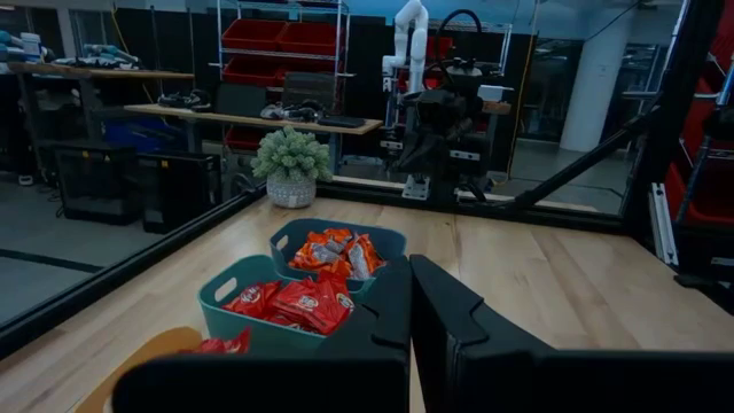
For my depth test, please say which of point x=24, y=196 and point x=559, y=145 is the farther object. Point x=559, y=145
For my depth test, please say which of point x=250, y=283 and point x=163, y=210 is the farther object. Point x=163, y=210
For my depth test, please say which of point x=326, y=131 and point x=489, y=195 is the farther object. Point x=326, y=131
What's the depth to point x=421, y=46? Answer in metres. Approximately 2.44 m
